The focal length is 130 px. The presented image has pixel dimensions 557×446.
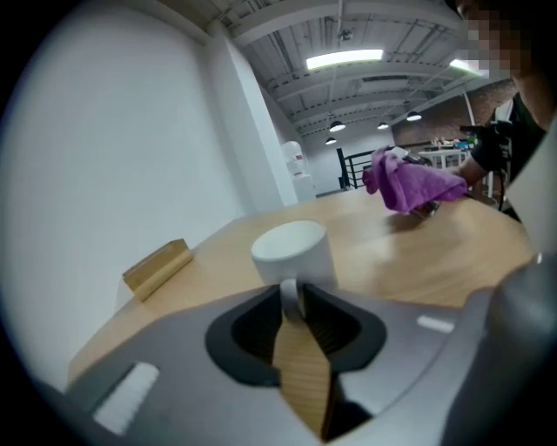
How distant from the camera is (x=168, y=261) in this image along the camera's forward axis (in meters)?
0.328

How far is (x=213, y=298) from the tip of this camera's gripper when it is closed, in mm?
210

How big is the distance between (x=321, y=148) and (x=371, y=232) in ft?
18.072

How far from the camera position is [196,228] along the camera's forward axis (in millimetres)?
587

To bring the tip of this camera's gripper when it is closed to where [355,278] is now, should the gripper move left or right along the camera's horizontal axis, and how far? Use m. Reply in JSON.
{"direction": "right", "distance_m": 0.095}

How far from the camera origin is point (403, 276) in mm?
138

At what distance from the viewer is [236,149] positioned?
93.9 centimetres

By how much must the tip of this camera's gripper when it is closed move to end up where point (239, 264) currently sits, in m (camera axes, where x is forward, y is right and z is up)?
(0.206, -0.126, -0.057)

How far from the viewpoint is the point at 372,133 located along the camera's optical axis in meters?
4.025

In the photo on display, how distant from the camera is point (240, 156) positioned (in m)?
0.957

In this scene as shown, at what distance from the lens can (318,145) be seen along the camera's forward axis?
4742 mm

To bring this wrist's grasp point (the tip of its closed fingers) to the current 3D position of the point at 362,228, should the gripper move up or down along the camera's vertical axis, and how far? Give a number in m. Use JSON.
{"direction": "up", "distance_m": 0.036}

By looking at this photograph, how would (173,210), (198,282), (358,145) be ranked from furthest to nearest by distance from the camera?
(358,145) > (173,210) > (198,282)

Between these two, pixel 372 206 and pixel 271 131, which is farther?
pixel 271 131

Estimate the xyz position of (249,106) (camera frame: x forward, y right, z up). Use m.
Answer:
(0.781, -0.276, 0.868)

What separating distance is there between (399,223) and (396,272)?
155 mm

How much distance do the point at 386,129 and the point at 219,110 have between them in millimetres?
6050

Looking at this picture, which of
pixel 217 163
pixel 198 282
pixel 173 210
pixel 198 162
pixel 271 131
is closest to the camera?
pixel 198 282

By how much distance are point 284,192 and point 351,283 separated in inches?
40.45

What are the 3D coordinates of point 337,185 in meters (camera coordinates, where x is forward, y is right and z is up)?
(4.974, 2.069, 1.428)

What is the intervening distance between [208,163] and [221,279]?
2.434ft

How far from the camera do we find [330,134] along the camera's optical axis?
4.464 metres

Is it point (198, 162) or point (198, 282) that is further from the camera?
point (198, 162)

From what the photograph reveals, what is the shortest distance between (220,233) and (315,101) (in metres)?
4.725

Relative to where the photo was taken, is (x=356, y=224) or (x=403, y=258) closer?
(x=403, y=258)

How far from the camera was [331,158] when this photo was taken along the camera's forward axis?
4.771 m

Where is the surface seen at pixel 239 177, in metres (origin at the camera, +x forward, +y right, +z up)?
(0.990, -0.370, 0.356)
